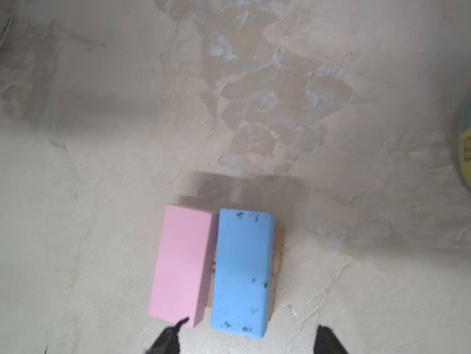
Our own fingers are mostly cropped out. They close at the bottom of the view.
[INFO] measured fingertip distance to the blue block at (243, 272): 57 millimetres
